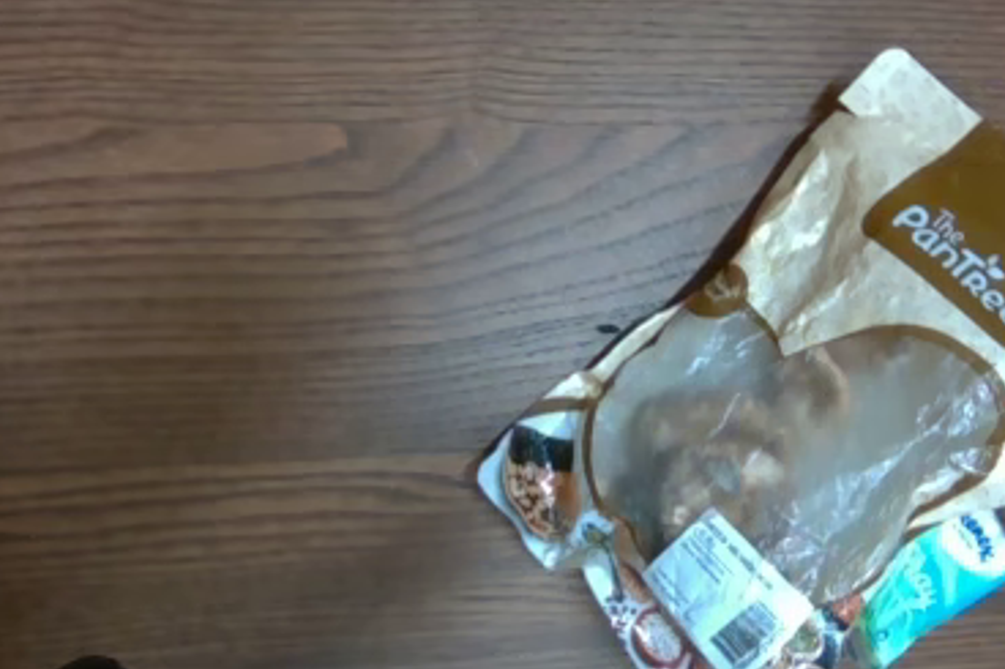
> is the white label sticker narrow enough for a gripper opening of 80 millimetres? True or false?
True
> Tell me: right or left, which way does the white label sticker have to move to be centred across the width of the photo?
Left
